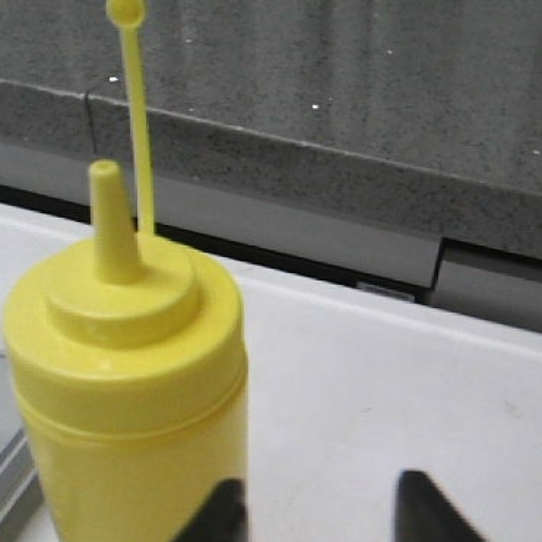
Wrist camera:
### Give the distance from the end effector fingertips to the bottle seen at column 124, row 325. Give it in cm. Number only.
7.7

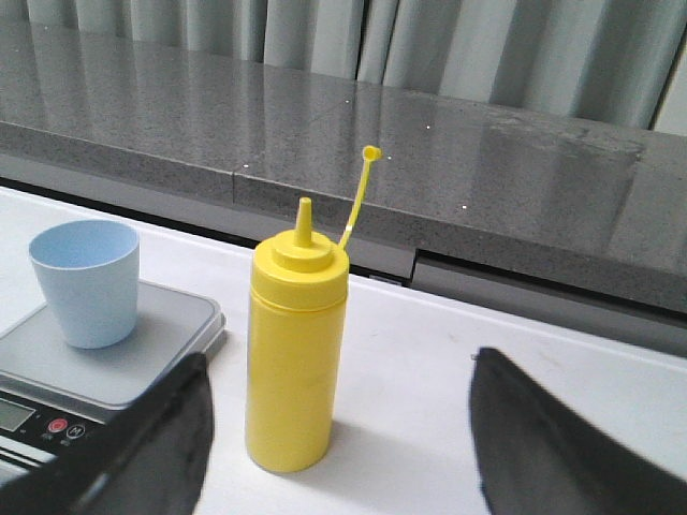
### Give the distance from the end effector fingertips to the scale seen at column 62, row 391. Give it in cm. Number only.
34.1

